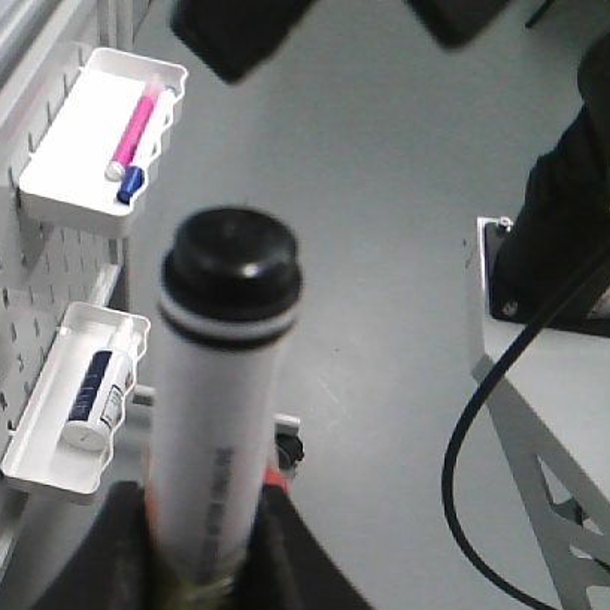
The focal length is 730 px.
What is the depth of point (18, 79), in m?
0.480
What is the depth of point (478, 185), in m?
1.702
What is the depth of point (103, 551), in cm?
8.9
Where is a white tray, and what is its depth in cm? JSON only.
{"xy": [67, 190], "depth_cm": 54.9}
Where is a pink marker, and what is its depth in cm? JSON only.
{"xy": [124, 155], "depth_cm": 58.3}
